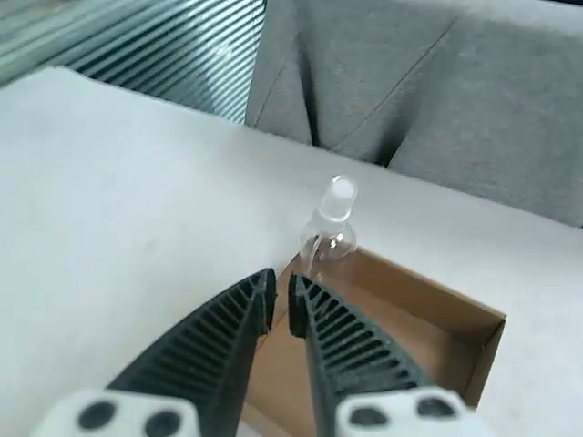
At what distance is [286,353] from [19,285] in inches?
9.65

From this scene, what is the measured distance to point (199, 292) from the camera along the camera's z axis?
0.36 metres

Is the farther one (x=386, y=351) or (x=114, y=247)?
(x=114, y=247)

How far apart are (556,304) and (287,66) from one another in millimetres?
335

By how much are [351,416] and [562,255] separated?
15.44 inches

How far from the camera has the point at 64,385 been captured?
0.31 meters

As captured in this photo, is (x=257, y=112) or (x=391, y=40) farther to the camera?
(x=257, y=112)

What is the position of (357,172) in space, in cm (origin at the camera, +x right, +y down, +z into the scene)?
(6.6, -5.2, 45.9)

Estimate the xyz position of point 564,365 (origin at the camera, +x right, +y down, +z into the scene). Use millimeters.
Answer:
(205, 113, 317)

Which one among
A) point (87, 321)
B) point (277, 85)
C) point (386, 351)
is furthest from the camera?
point (277, 85)

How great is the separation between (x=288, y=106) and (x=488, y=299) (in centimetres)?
28.6

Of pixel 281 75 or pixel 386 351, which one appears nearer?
pixel 386 351

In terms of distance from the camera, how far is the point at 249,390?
12.01 inches

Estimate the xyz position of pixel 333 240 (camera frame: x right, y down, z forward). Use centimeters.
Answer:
(2.5, 1.5, 28.7)

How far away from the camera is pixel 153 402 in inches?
2.87

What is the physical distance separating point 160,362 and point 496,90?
0.34 m

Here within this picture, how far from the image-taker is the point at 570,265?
1.239 ft

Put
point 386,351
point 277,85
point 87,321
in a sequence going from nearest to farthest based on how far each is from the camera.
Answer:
1. point 386,351
2. point 87,321
3. point 277,85

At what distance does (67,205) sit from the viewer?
0.42 meters

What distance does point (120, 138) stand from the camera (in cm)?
49.6

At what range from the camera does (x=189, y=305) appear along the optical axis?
1.147 feet

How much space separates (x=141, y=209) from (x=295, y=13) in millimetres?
242

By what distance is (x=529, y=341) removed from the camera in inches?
12.96
